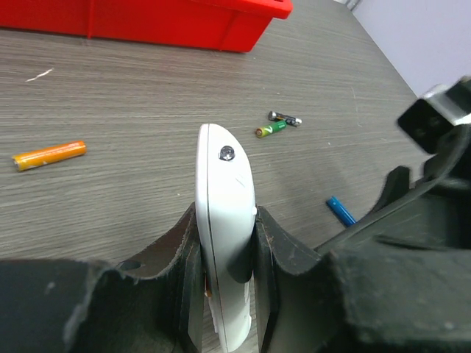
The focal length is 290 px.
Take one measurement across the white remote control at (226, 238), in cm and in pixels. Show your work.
True size ~ 1.9 cm
Edges: (199, 238), (251, 238)
Apparent size = 251 - 199 = 52 px
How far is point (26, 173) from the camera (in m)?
0.18
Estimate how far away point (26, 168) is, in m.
0.18
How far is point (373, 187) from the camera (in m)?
0.36
